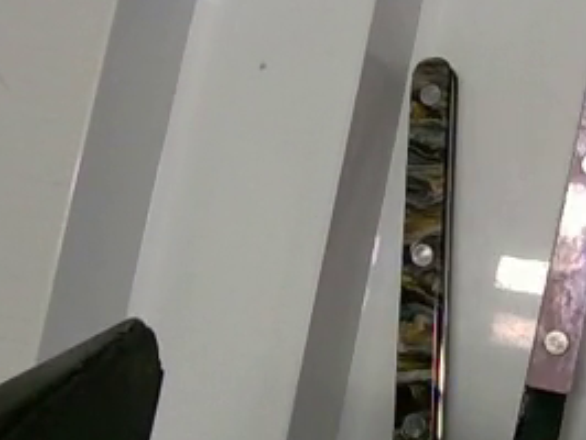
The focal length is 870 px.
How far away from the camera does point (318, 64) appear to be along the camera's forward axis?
0.270 metres

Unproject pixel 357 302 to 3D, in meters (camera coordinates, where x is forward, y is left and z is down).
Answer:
(0.245, -0.019, 0.024)

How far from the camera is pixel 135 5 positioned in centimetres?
27.0

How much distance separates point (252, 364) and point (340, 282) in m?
0.044

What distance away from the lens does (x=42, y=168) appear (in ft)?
1.027

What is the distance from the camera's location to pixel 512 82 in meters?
0.241

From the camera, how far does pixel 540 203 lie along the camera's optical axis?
0.755ft

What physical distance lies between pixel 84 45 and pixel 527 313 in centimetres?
18.3

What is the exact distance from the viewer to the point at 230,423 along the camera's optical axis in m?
0.260

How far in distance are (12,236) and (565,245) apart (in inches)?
7.56

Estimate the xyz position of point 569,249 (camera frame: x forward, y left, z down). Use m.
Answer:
(0.216, -0.071, 0.008)

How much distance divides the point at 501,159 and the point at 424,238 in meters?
0.032

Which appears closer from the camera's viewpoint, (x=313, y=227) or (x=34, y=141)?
(x=313, y=227)

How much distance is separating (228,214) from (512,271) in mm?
92

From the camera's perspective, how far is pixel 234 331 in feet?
0.870

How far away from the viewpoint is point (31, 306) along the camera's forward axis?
0.998 feet

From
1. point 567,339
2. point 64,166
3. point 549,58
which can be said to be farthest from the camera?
point 64,166

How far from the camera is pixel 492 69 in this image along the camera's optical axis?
244mm

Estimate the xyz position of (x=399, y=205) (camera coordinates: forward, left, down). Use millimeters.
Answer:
(247, -31, -4)

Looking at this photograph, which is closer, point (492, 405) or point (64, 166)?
point (492, 405)

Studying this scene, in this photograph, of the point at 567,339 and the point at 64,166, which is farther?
the point at 64,166

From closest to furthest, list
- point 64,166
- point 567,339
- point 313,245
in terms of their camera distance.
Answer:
1. point 567,339
2. point 313,245
3. point 64,166

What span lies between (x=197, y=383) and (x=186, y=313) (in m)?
0.022
